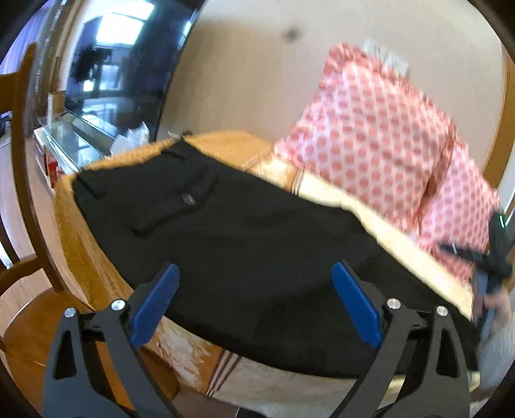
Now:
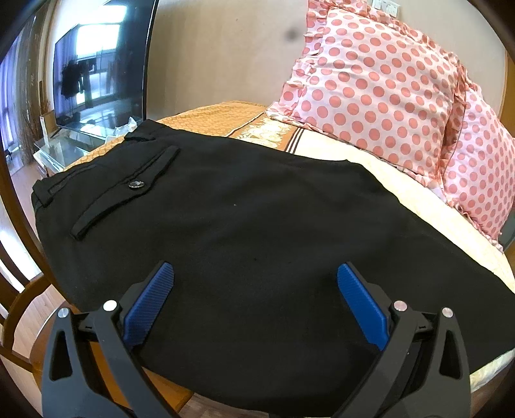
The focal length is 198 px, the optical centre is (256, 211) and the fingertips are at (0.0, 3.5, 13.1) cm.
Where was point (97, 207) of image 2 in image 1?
[158, 210]
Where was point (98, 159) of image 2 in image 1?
[140, 164]
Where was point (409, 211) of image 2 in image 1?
[384, 251]
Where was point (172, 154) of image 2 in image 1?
[213, 178]
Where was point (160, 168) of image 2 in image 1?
[205, 188]
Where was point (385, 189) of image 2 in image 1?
[366, 232]
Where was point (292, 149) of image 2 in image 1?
[296, 189]
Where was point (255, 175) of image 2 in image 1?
[278, 209]
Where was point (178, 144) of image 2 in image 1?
[213, 168]
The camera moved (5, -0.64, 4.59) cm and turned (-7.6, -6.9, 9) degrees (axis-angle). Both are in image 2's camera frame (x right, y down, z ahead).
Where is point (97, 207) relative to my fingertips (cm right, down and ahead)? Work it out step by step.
Match in image 1: (158, 210)
Lens distortion: too large to triangulate
Depth by eye ≈ 10.6 cm
Right of the camera ≈ -11.2 cm
Down from the camera ≈ -0.3 cm
From the fingertips = (right, down, depth) - fingertips = (-11.2, -0.3, 10.6) - (0.0, 3.5, 13.1) = (-11.2, -3.8, -2.5) cm
Between the fingers? no
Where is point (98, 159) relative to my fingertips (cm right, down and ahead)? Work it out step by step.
Match in image 1: (140, 164)
Lens distortion: too large to triangulate
Depth by eye ≈ 15.4 cm
Right of the camera ≈ -16.7 cm
Down from the camera ≈ -5.4 cm
From the fingertips = (right, down, depth) - fingertips = (-16.7, -5.4, 15.4) - (0.0, 3.5, 13.1) = (-16.7, -8.9, 2.3) cm
Between the fingers? no
